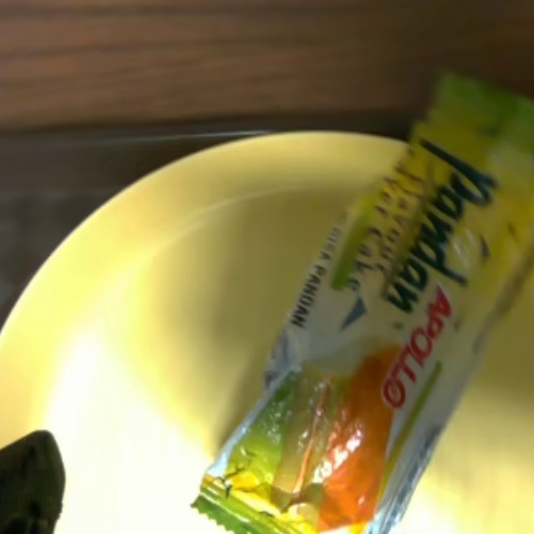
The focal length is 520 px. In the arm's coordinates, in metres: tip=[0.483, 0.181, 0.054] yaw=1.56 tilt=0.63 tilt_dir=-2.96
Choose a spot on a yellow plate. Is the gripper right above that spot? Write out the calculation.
Yellow plate: pixel (125, 366)
Going straight down, the gripper lands at: (321, 452)
Gap right in the picture: about -0.062 m
Gap up in the picture: about 0.022 m
Picture right, in the arm's axes = (cos(yaw), sin(yaw)) = (cos(1.56), sin(1.56)) = (0.011, 1.000)
Picture up, in the arm's axes = (-sin(yaw), cos(yaw)) = (-1.000, 0.011)
Move = gap right * picture right + gap up * picture up = -0.062 * (0.011, 1.000) + 0.022 * (-1.000, 0.011) = (-0.023, -0.062) m
Target = tip + move = (0.483, 0.181) + (-0.023, -0.062) = (0.460, 0.119) m
Length of the move = sqrt((-0.023)^2 + (-0.062)^2) = 0.066 m
Lined up (within 0.02 m)? 0.066 >= 0.02, so no
